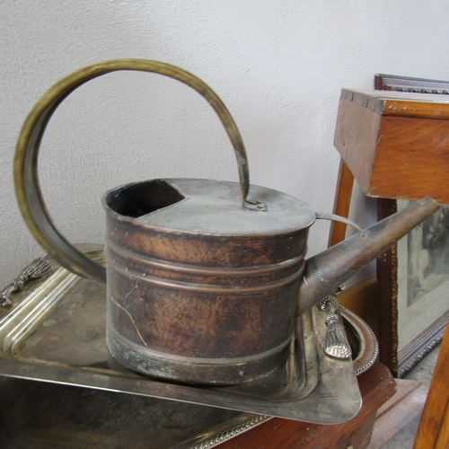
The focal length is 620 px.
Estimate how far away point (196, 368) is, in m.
0.63
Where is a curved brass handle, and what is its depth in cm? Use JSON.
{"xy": [36, 135], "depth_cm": 63.2}
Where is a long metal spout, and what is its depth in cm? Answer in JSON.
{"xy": [357, 252], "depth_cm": 70.0}
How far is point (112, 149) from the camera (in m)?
0.92
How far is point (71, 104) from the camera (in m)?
0.85
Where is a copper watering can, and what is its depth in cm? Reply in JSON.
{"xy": [201, 257], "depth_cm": 58.5}
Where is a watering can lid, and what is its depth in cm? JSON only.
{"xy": [229, 209], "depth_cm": 64.5}
